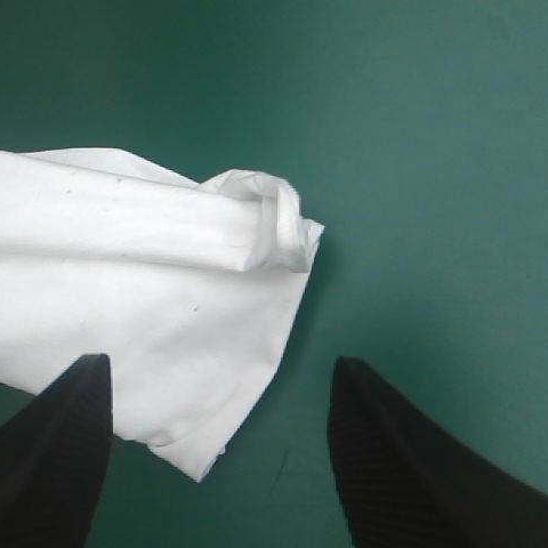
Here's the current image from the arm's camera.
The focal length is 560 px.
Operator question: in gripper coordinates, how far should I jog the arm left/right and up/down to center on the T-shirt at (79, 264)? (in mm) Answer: left: 79 millimeters; down: 49 millimeters
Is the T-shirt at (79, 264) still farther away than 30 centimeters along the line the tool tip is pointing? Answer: no
